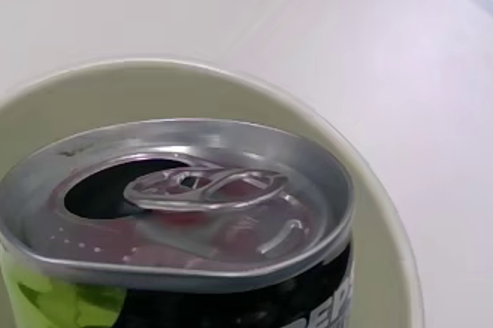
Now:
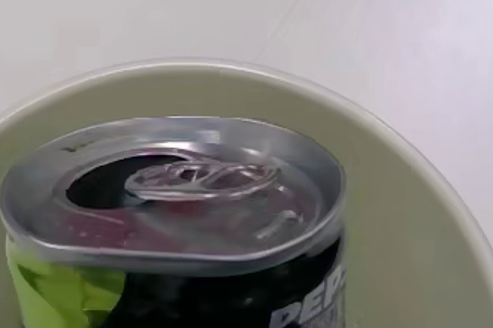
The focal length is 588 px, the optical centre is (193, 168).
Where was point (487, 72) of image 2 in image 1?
[417, 91]
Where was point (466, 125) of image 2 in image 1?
[398, 137]
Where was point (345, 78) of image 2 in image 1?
[294, 90]
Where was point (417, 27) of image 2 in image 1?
[358, 49]
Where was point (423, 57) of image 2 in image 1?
[362, 75]
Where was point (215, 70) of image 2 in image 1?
[186, 68]
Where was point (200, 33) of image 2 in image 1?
[165, 44]
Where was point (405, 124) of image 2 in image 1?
[345, 133]
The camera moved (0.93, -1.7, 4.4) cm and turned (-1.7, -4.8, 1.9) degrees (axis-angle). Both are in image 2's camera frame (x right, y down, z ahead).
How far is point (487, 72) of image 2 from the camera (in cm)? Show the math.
Same point in image 1: (417, 91)
Lens distortion: small
Corrected for the turn = (417, 91) rotated by (1.7, 4.8, -1.9) degrees = (473, 61)
Disparity in x = 473 − 487 = -14 px
Pixels from centre = 473 − 193 = 280 px
Depth = (focal length × move right − pixels from centre × move ahead) ÷ disparity = (588 × 0.93 − 280 × 4.4) ÷ (-14) = (546.84 − 1232) ÷ (-14) = -685.16 ÷ (-14) = 48.9 cm
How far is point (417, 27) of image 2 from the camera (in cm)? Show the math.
Same point in image 1: (358, 49)
Lens distortion: small
Corrected for the turn = (358, 49) rotated by (1.7, 4.8, -1.9) degrees = (409, 21)
Disparity in x = 409 − 417 = -8 px, too small to triangulate
Estimated depth ≈ 50.1 cm
